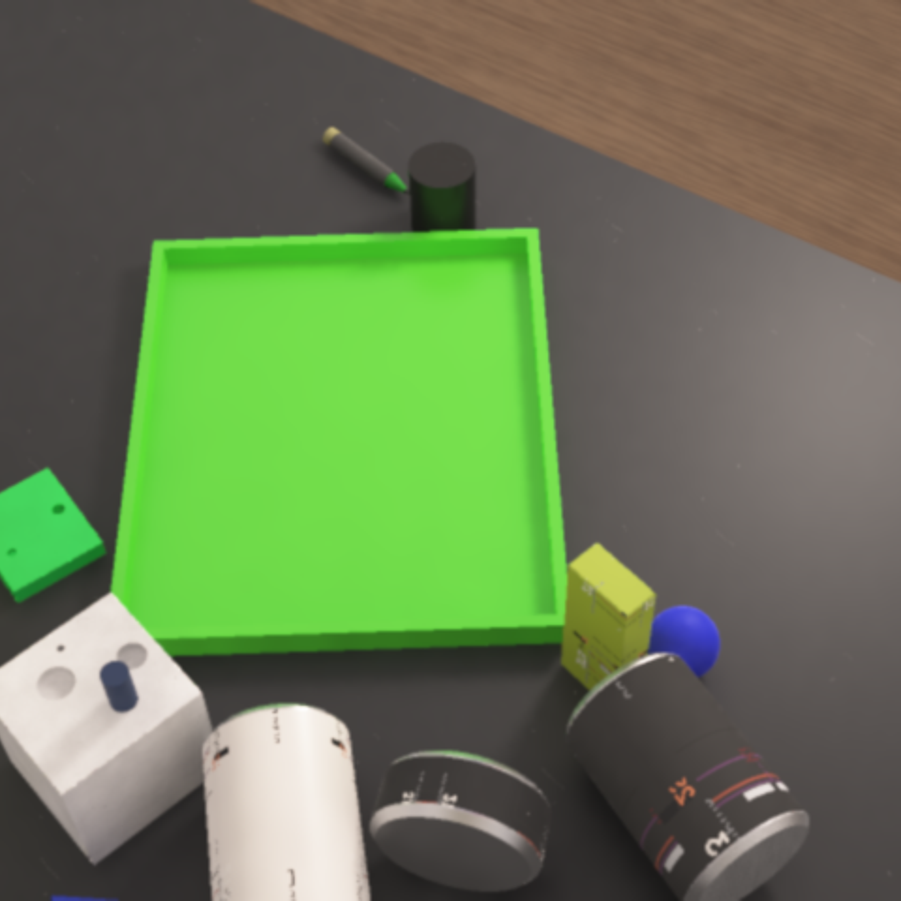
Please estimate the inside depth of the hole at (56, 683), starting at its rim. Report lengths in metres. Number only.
0.006

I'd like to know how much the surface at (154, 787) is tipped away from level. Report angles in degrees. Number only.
90

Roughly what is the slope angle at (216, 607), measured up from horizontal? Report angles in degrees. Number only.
0

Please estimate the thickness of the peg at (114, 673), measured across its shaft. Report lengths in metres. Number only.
0.014

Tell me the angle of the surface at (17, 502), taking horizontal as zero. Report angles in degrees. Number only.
0

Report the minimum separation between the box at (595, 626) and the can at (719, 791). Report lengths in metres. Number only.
0.009

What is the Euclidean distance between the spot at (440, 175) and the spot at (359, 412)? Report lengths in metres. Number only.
0.172

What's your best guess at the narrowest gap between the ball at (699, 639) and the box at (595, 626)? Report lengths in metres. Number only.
0.008

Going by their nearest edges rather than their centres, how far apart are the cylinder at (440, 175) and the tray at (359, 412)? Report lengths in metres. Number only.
0.004

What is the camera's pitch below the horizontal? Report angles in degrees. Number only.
52

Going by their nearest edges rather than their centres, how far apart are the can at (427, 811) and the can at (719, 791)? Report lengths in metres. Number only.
0.031

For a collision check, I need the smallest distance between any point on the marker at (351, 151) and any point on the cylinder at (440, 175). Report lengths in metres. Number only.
0.011

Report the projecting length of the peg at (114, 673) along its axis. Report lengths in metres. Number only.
0.026

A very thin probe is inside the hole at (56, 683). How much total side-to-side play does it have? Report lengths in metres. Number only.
0.019

